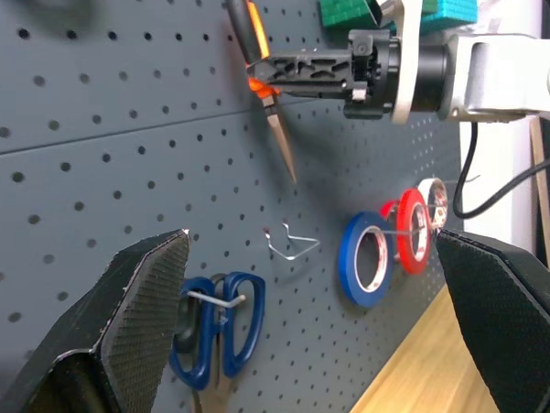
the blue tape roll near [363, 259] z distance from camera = 42.9 cm
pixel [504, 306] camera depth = 7.2 cm
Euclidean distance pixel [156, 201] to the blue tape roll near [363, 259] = 26.5 cm
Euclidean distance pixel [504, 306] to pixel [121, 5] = 26.6 cm
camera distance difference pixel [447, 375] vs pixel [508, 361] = 39.4 cm
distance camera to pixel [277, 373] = 36.4 cm
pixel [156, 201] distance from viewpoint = 25.8 cm
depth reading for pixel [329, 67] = 24.9 cm
